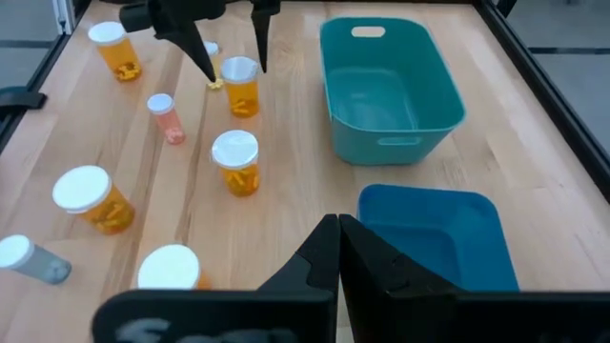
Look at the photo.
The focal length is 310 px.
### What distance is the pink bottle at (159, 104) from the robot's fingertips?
Approx. 295mm

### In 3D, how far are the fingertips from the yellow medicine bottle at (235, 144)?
Approx. 213mm

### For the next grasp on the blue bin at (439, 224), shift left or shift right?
Right

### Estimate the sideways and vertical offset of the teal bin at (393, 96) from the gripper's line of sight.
Right 113mm and up 3mm

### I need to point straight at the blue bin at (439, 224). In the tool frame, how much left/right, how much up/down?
Right 131mm and down 110mm

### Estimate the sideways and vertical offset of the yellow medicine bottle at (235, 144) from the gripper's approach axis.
Left 80mm and down 24mm

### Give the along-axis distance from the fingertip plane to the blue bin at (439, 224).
Approx. 191mm

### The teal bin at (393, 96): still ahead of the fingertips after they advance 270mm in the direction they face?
Yes

